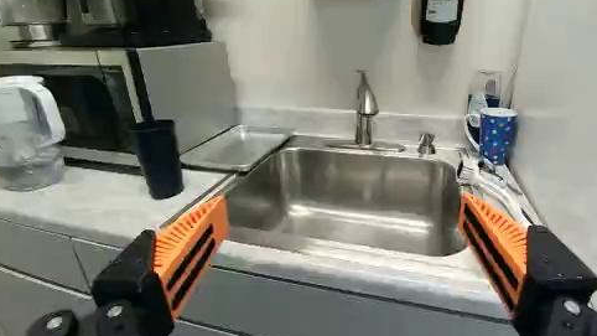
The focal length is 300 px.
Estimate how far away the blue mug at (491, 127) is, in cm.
80.9
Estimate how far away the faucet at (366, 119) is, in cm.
92.9
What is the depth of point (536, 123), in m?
0.646
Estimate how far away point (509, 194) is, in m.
0.611
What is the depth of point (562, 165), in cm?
51.5
